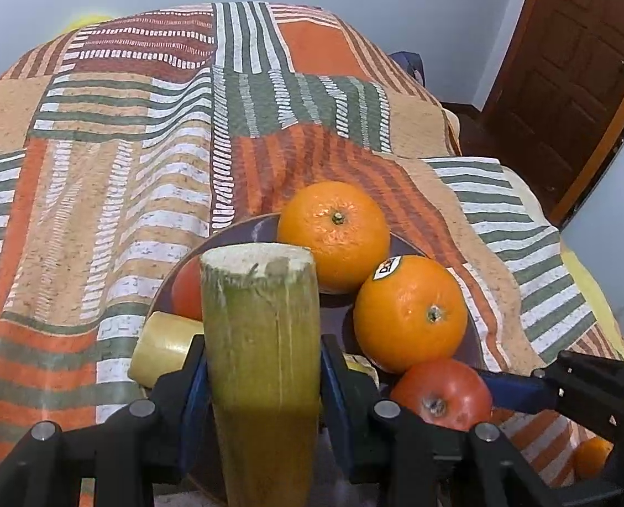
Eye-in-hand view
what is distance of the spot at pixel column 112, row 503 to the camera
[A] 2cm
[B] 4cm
B
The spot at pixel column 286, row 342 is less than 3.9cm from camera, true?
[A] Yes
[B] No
B
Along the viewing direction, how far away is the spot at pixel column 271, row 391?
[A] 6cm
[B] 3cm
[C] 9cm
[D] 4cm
C
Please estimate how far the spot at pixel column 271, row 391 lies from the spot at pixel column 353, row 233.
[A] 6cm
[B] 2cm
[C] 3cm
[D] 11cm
D
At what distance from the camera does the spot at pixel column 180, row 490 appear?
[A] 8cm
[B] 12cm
B
